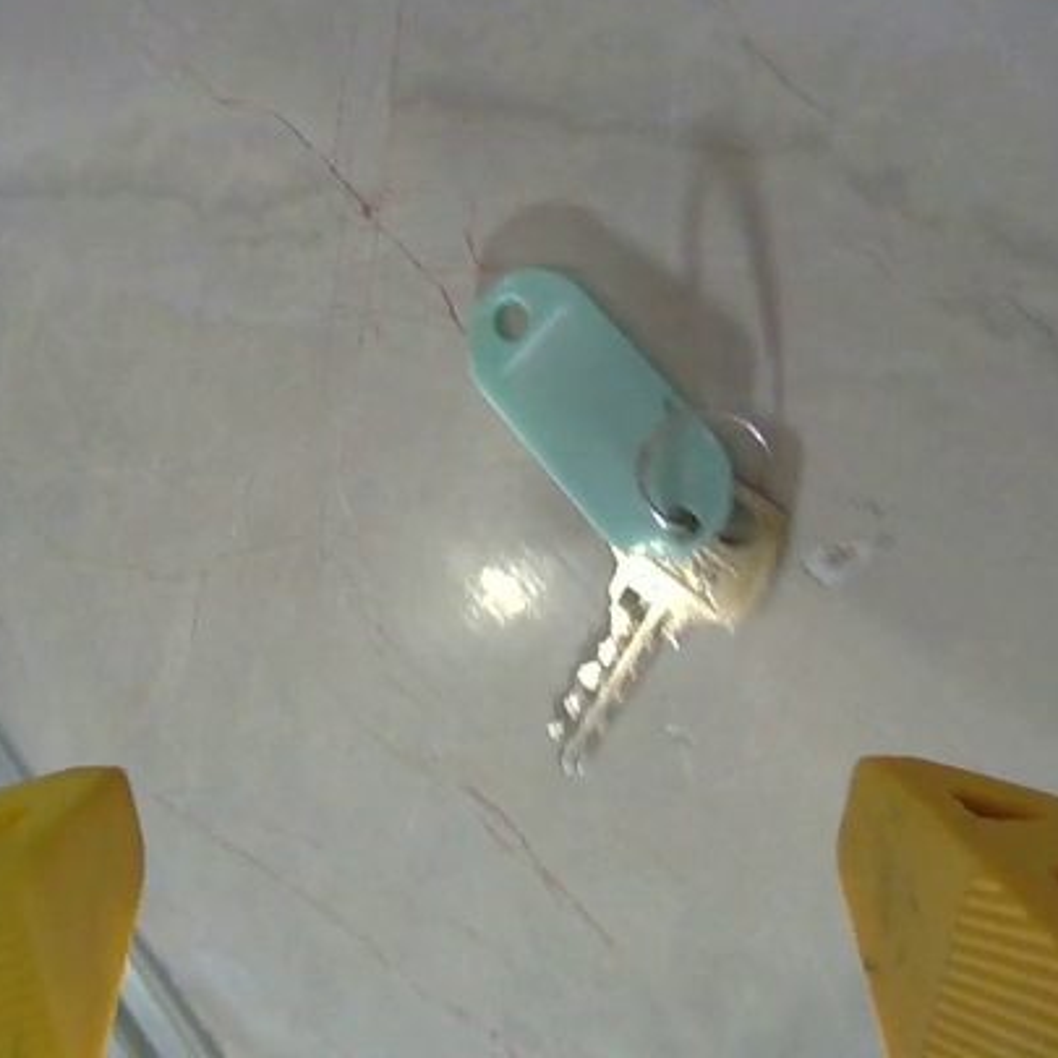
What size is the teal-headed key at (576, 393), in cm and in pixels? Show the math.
Real span ≈ 4.8 cm
Opposite edges: (487, 293), (706, 539)
Apparent span = √((706 - 487)² + (539 - 293)²) = 329 px
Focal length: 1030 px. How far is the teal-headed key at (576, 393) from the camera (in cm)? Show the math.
Depth = focal length × real span / apparent span = 1030 × 4.8 / 329 = 15.0 cm
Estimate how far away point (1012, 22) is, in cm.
11.8
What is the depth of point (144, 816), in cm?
20.8
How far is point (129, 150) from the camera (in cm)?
18.9
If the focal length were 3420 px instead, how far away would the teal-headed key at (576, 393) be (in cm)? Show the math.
Depth = focal length × real span / apparent span = 3420 × 4.8 / 329 = 49.9 cm
